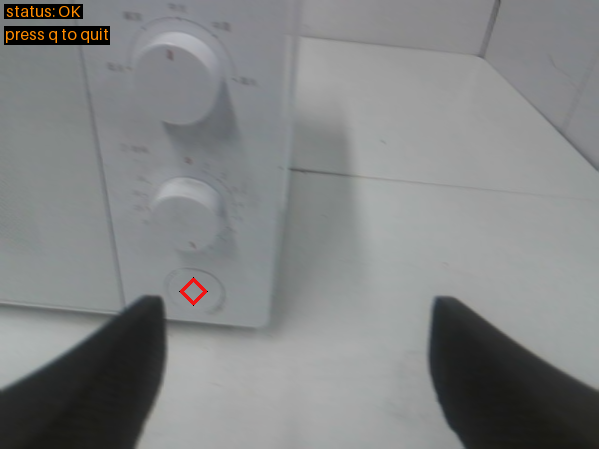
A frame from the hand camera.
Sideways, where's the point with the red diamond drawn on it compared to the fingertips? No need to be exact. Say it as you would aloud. Left by six centimetres.
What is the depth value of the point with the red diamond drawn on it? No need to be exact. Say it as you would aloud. Twenty-nine centimetres.
